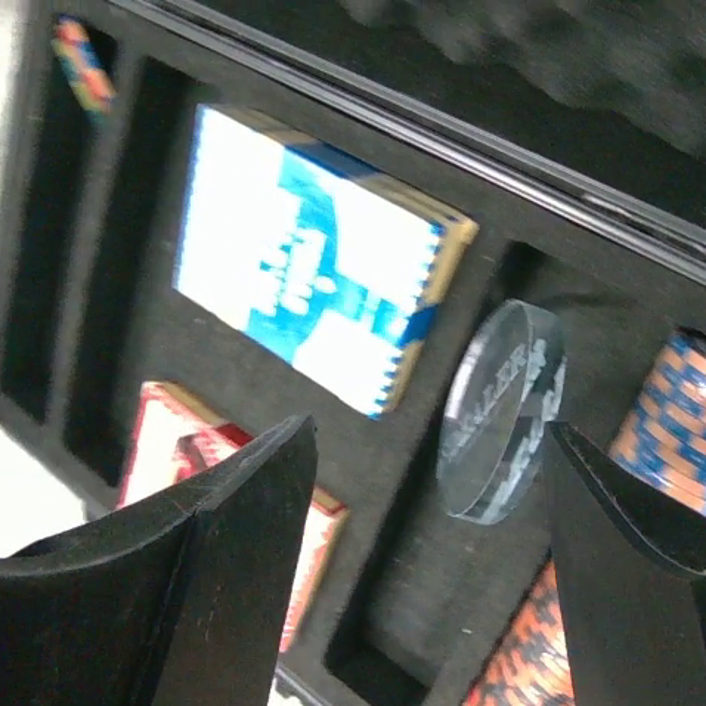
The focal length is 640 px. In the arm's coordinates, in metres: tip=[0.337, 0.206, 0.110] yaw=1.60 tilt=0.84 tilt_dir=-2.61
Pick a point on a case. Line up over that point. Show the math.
Case: pixel (649, 237)
Where the gripper would land: (484, 403)
Gap right in the image ~ 0.039 m
Gap up in the image ~ 0.045 m
Image right, in the arm's axes = (cos(yaw), sin(yaw)) = (cos(1.60), sin(1.60)) = (-0.029, 1.000)
Image up, in the arm's axes = (-sin(yaw), cos(yaw)) = (-1.000, -0.029)
Move = gap right * image right + gap up * image up = 0.039 * (-0.029, 1.000) + 0.045 * (-1.000, -0.029) = (-0.046, 0.038) m
New position = tip + move = (0.337, 0.206) + (-0.046, 0.038) = (0.291, 0.244) m
Distance to move = sqrt((-0.046)**2 + 0.038**2) = 0.060 m
Already lined up (within 0.02 m)? 0.060 >= 0.02, so no
